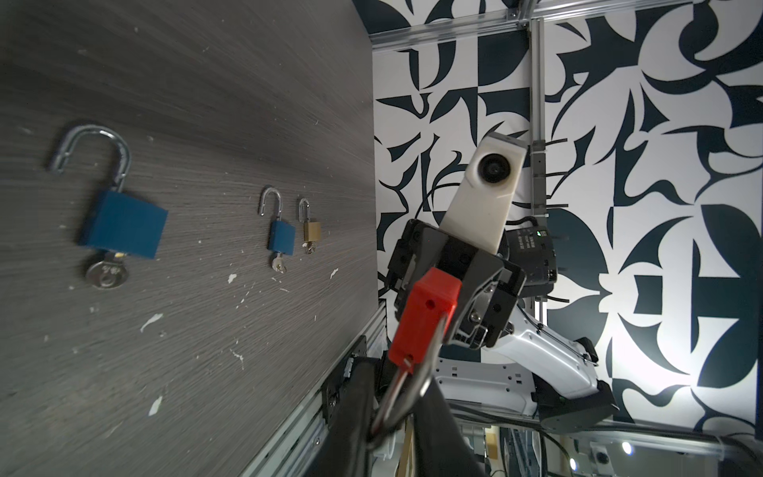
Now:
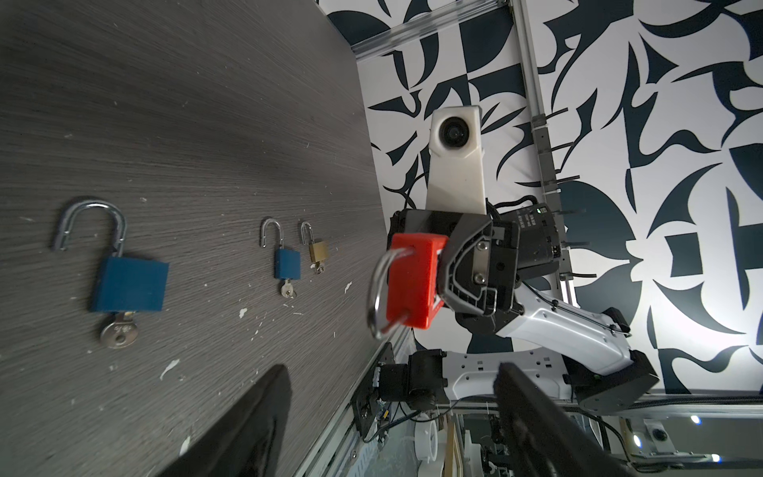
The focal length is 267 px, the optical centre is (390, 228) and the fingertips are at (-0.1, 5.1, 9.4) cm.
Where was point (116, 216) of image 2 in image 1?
[120, 149]
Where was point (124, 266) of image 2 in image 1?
[122, 203]
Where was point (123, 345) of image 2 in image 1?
[109, 287]
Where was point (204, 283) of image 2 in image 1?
[198, 239]
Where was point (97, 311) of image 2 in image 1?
[87, 245]
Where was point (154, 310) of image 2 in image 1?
[146, 256]
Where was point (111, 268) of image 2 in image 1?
[108, 202]
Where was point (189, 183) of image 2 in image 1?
[198, 133]
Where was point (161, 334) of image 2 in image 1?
[149, 284]
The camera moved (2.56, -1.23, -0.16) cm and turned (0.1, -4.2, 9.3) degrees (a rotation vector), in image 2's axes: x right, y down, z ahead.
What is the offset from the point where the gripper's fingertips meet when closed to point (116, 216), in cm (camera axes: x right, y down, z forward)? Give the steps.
Match in image 1: (120, 149)
Lens distortion: small
With the camera's turn undone = (120, 149) rotated by (-0.1, 4.2, -9.3) degrees = (149, 195)
Shift in x = 149 - 116 = 33 px
Pixels from centre = 149 - 390 = -241 px
Depth = (focal length * move right - pixels from centre * move ahead) / shift = (267 * 2.56 - (-241) * (-0.16)) / 33 = (683.52 - 38.56) / 33 = 644.96 / 33 = 19.5 cm
Right of the camera = (x - centre x) * depth / focal length = (116 - 390) * 19.5 / 267 = -20.0 cm
Down from the camera = (y - centre y) * depth / focal length = (216 - 228) * 19.5 / 267 = -0.9 cm
Offset = (right, down, depth) - fingertips = (-20.0, -0.9, 19.5) - (-0.1, 5.1, 9.4) = (-19.9, -6.0, 10.1) cm
Would the fingertips close on that exact spot? no
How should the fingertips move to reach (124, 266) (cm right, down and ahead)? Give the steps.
Match in image 1: (122, 203)
Lens distortion: small
With the camera's turn undone = (122, 203) rotated by (-0.1, 4.2, -9.3) degrees = (158, 244)
Shift in x = 158 - 124 = 34 px
Pixels from centre = 158 - 390 = -232 px
Depth = (focal length * move right - pixels from centre * move ahead) / shift = (267 * 2.56 - (-232) * (-0.16)) / 34 = (683.52 - 37.12) / 34 = 646.4 / 34 = 19.0 cm
Right of the camera: about -19.1 cm
Down from the camera: about 2.5 cm
Offset = (right, down, depth) - fingertips = (-19.1, 2.5, 19.0) - (-0.1, 5.1, 9.4) = (-19.0, -2.6, 9.6) cm
Would the fingertips close on that exact spot? no
